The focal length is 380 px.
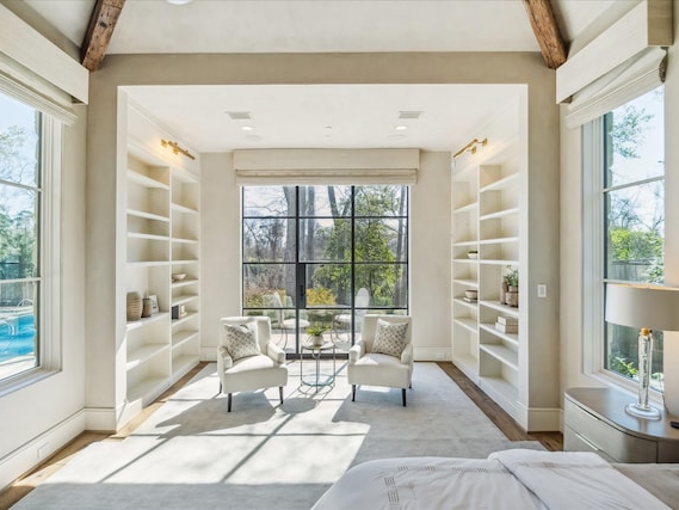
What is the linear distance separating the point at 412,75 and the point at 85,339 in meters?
3.66

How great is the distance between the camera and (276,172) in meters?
5.47

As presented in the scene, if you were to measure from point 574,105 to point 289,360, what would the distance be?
4630mm

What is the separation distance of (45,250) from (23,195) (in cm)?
44

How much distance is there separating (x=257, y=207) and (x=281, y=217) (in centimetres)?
40

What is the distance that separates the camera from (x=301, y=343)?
577 centimetres

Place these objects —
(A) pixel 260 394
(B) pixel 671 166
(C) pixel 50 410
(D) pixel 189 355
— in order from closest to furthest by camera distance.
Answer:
(B) pixel 671 166, (C) pixel 50 410, (A) pixel 260 394, (D) pixel 189 355

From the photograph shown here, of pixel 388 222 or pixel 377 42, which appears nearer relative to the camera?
pixel 377 42

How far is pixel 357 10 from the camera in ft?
10.2

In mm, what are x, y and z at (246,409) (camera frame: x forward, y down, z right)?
(3731, 1521, -923)

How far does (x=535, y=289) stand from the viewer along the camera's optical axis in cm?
332

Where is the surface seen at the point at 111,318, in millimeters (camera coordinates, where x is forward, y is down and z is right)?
(3253, 550, -1981)

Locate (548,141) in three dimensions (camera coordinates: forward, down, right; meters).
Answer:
(3.35, -0.99, 1.82)

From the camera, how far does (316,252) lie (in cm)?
581

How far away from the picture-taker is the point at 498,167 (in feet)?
15.1

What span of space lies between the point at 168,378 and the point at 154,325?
2.16 ft

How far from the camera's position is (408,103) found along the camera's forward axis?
12.5ft

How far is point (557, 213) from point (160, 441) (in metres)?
3.85

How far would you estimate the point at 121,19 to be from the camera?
3.12 meters

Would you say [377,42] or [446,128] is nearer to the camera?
[377,42]

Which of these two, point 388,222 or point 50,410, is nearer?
point 50,410

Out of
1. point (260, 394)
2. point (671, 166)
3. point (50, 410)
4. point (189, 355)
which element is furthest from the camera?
point (189, 355)

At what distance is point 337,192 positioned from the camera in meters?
5.77
